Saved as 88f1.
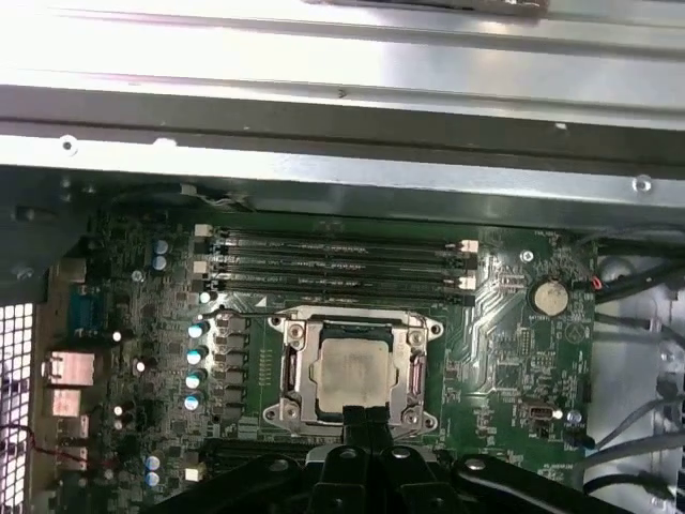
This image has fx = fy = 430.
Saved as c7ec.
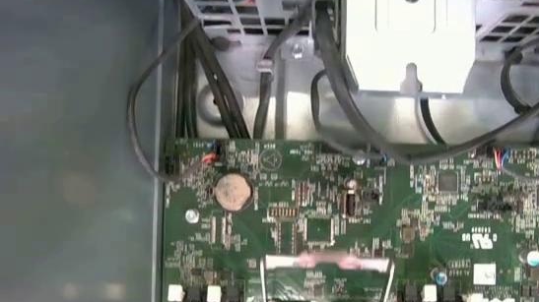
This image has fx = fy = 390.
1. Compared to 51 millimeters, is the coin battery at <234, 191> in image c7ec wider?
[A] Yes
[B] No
B
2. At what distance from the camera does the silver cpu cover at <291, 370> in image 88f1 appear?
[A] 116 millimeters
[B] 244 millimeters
B
